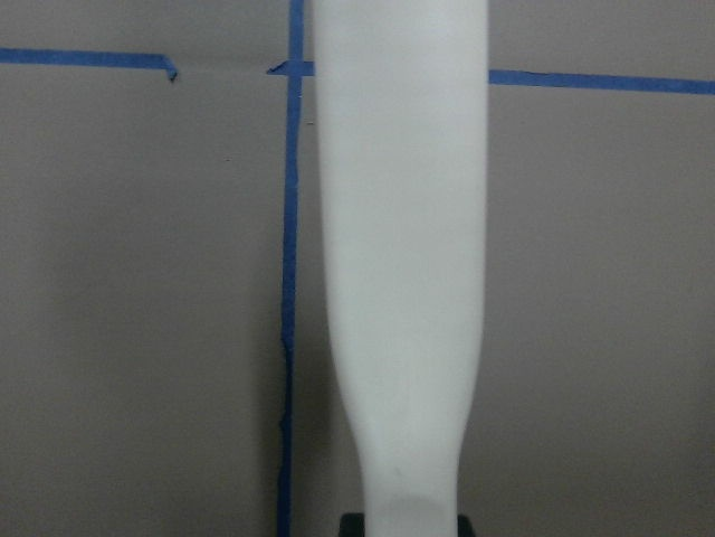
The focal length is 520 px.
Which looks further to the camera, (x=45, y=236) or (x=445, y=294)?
(x=45, y=236)

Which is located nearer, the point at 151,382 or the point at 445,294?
the point at 445,294

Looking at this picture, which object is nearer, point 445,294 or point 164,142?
point 445,294

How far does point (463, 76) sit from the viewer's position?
12.3 cm

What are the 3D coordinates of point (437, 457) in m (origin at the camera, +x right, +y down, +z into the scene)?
(0.019, 0.046, 0.126)

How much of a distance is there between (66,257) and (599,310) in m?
0.40

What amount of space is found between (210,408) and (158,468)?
0.06m

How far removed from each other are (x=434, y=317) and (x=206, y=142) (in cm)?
29.3

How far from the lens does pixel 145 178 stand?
368 mm

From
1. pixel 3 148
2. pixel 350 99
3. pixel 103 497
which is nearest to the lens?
pixel 350 99

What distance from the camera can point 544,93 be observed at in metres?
0.38

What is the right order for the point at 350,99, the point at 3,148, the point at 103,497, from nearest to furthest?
the point at 350,99 < the point at 3,148 < the point at 103,497

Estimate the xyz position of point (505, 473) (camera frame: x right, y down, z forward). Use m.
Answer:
(0.117, 0.165, 0.411)

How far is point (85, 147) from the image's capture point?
0.36m

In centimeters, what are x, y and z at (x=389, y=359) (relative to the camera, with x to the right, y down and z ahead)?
(0.7, 2.2, 12.3)

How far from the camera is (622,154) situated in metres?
0.39

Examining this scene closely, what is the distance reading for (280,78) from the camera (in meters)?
0.36

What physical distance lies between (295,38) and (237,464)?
0.32m

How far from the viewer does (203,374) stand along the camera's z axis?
387mm

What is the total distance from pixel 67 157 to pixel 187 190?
0.278 ft

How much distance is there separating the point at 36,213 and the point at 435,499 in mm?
356

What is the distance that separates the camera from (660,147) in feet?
1.27

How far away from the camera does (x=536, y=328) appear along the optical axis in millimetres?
400
